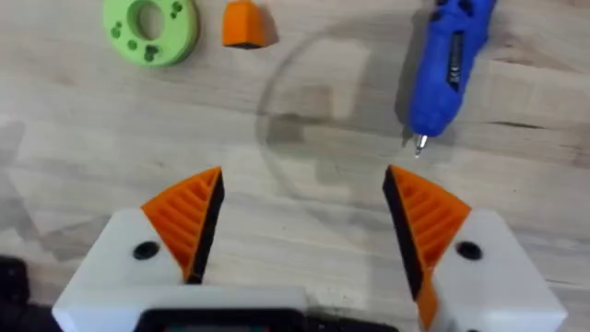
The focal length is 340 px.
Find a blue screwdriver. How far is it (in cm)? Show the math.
Location: (459, 17)
Edge pixels: (419, 69), (466, 81)
Apparent span = √((466 − 419)² + (81 − 69)²) = 49 px
Actual span ≈ 4.2 cm
Depth = focal length × actual span ÷ apparent span = 340 × 4.2 ÷ 49 = 29.1 cm
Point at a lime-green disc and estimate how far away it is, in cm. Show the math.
Location: (159, 52)
Edge pixels: (108, 33), (197, 33)
Apparent span = 197 − 108 = 89 px
Actual span ≈ 8.7 cm
Depth = focal length × actual span ÷ apparent span = 340 × 8.7 ÷ 89 = 33.2 cm
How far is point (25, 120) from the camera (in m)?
0.385
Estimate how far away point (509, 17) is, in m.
0.319
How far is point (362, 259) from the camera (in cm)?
40.7
